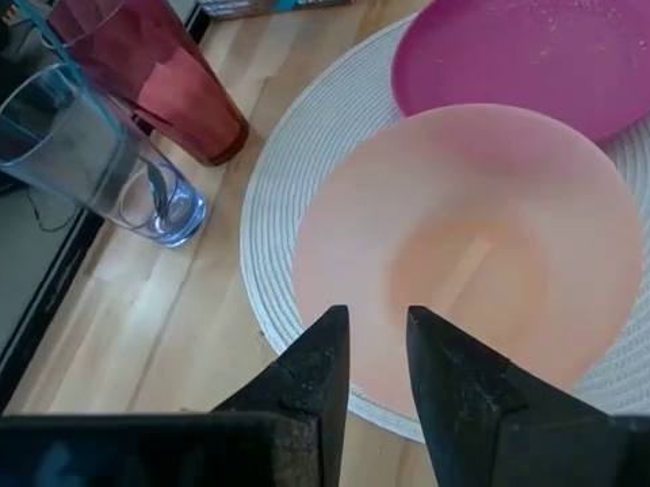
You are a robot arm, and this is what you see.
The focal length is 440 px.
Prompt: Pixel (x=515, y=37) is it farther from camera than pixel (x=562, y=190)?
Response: yes

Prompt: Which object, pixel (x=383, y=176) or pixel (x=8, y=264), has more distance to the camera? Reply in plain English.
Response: Between pixel (x=383, y=176) and pixel (x=8, y=264), the one lying at greater depth is pixel (x=8, y=264).

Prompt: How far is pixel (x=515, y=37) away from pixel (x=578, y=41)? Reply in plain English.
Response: The vector from pixel (x=515, y=37) to pixel (x=578, y=41) has a length of 1.8 inches.

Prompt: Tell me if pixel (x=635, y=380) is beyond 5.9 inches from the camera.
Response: yes

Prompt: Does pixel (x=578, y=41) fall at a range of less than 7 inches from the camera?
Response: no

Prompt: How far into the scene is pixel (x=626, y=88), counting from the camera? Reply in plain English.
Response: From where the picture was taken, pixel (x=626, y=88) is about 10.9 inches away.

